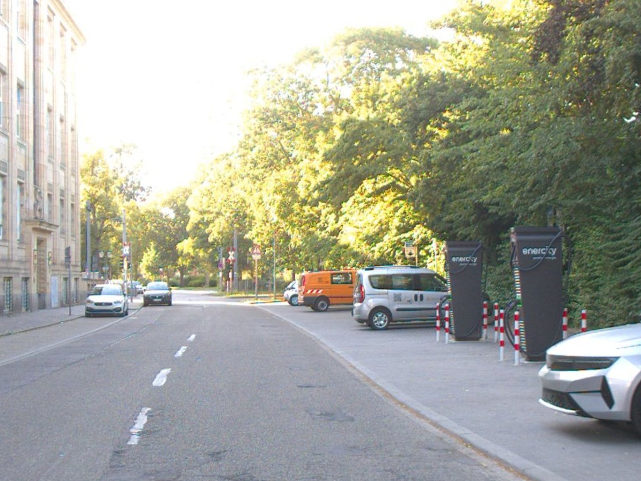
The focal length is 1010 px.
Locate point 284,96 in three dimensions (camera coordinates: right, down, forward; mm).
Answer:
(-2441, -9181, 68111)

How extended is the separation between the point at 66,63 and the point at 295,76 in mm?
20997

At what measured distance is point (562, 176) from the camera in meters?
29.6

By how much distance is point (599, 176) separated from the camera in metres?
23.6

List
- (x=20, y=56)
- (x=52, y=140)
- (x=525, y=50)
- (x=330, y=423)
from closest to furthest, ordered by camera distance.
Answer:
1. (x=330, y=423)
2. (x=525, y=50)
3. (x=20, y=56)
4. (x=52, y=140)

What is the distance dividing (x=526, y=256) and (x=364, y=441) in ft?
30.0

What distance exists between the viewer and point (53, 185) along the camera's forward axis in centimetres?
5318

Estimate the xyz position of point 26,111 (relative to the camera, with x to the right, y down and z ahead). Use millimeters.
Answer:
(-13712, -5723, 46840)

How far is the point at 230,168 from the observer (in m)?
74.4

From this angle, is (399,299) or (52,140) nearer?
(399,299)

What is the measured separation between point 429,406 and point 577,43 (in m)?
13.6

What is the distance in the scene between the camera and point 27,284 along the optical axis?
46367mm

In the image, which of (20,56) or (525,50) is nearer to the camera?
(525,50)

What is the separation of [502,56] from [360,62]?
42734mm

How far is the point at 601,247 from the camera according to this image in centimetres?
2185

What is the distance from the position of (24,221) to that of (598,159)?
30270mm

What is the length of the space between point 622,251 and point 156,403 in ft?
43.8

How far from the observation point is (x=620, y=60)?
18.2 metres

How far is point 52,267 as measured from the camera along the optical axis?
5067cm

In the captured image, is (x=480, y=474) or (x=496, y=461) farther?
(x=496, y=461)

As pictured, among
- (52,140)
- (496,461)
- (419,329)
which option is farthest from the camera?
(52,140)

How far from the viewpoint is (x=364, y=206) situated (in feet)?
158

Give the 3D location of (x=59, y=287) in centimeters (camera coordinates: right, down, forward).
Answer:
(-1389, 240, 5326)
